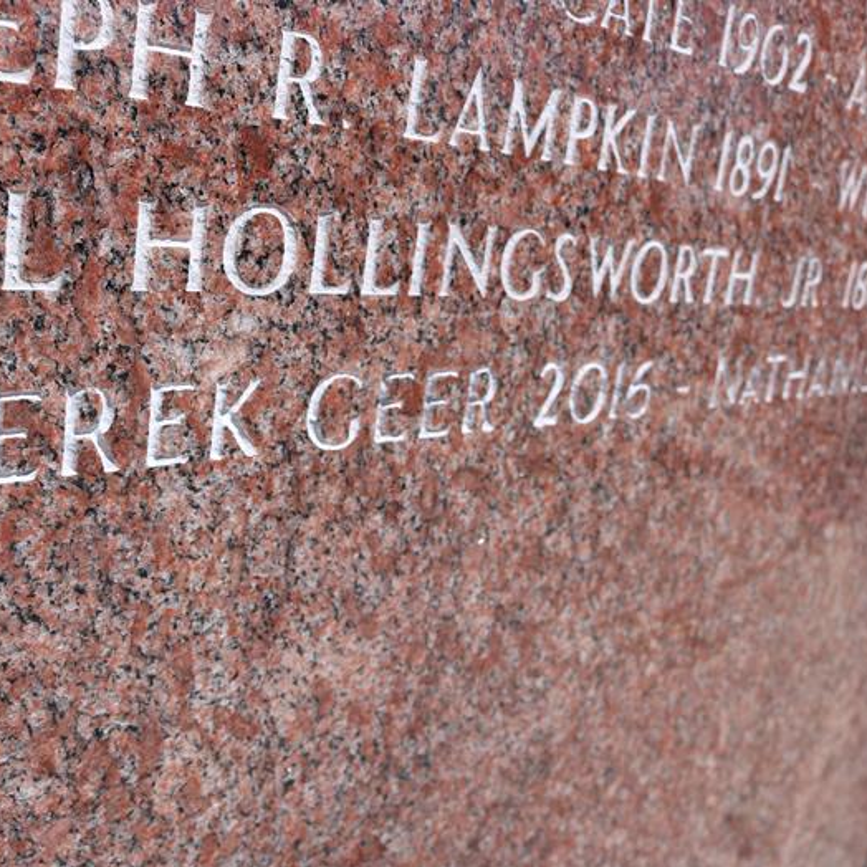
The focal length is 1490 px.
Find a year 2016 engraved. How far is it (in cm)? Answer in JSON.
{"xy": [594, 392], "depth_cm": 50.7}
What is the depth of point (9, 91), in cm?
34.7
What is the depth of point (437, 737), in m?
0.492
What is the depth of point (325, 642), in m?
0.445
